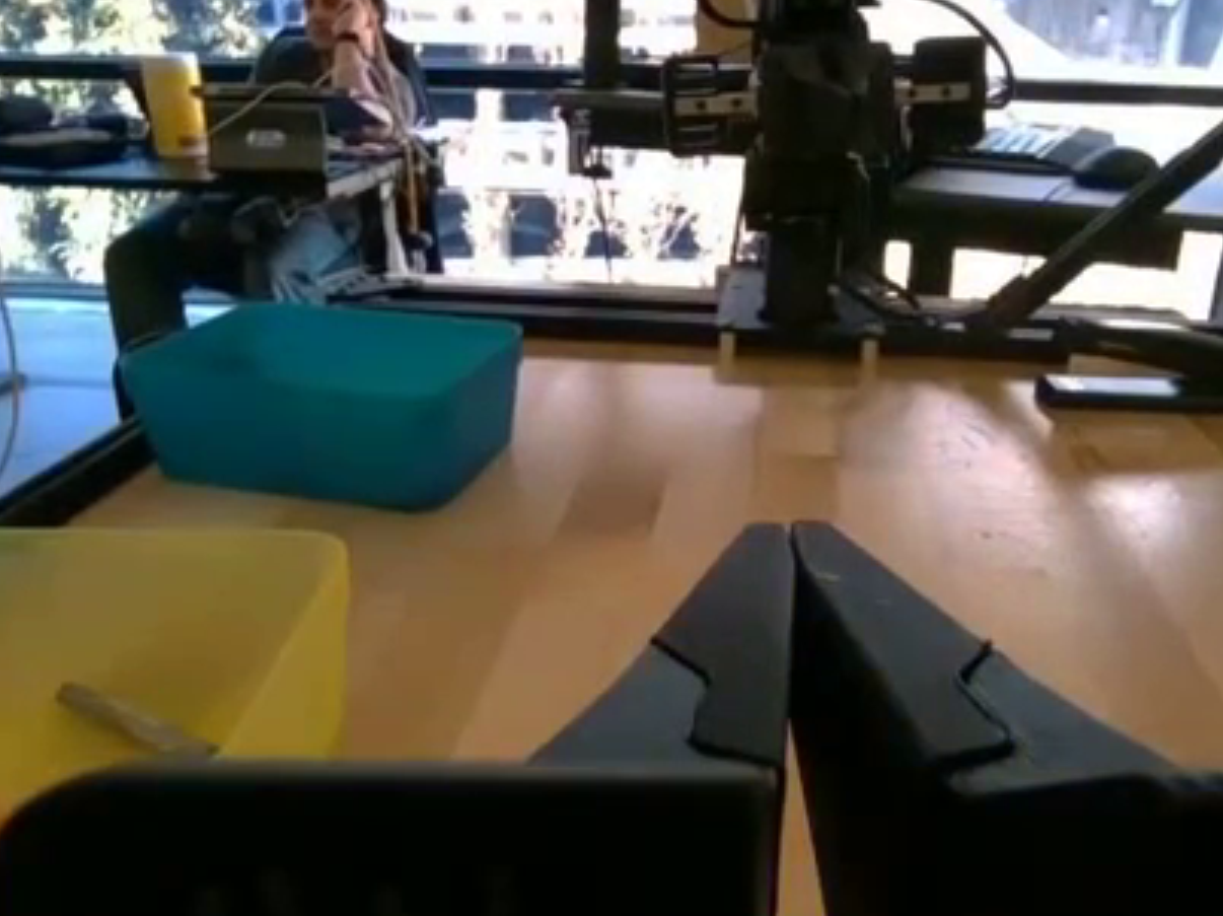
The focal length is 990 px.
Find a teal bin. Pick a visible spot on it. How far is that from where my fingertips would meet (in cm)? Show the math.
Where the fingertips would meet: pixel (794, 573), depth: about 11.0 cm
Teal bin: pixel (311, 403), depth: about 49.4 cm
Forward = object depth - fingertip depth = 49.4 - 11.0 = 38.4 cm
Right of the fingertips: about -20.7 cm
Down from the fingertips: about -1.8 cm
Total distance = sqrt(forward^2 + right^2 + down^2) = sqrt(38.4^2 + (-20.7)^2 + (-1.8)^2) = 43.7 cm
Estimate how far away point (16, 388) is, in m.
2.817
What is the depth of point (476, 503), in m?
0.510
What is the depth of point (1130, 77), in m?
3.073
